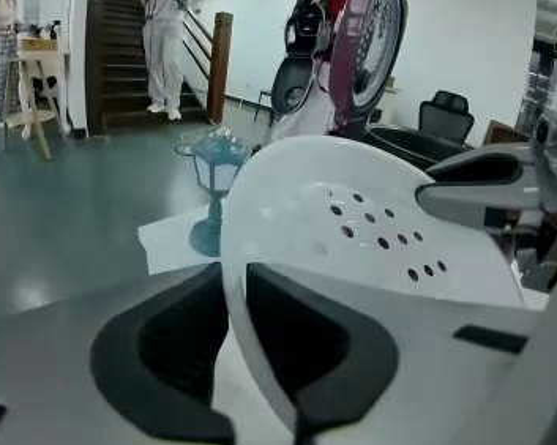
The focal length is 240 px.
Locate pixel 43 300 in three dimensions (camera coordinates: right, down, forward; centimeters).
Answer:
(-83.3, 36.5, 65.6)

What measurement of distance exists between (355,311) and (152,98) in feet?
8.625

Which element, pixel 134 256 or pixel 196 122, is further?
pixel 196 122

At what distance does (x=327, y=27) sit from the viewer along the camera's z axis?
1.204 m

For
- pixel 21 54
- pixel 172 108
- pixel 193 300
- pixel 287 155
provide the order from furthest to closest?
pixel 172 108 > pixel 21 54 > pixel 287 155 > pixel 193 300

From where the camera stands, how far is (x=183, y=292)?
85 mm

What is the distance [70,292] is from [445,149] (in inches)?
48.96

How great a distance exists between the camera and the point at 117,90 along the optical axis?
1.859m

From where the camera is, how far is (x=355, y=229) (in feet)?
0.631

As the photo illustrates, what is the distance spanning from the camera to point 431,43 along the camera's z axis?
6.144 feet

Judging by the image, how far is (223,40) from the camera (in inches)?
77.97

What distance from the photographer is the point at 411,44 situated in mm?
1991

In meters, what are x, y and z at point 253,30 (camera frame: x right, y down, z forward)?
(-0.290, -2.873, 2.814)

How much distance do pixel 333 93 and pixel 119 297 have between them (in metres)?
0.383

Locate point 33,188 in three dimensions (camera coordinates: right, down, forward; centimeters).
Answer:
(-143.6, -9.1, 97.8)

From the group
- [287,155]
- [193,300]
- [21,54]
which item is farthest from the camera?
[21,54]

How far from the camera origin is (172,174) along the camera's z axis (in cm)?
152.6

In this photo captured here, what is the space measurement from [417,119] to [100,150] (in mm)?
3146

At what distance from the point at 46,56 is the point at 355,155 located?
2.276 meters

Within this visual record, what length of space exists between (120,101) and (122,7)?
2.338m

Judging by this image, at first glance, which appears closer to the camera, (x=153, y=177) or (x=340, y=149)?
(x=340, y=149)

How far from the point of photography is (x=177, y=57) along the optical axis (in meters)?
1.725
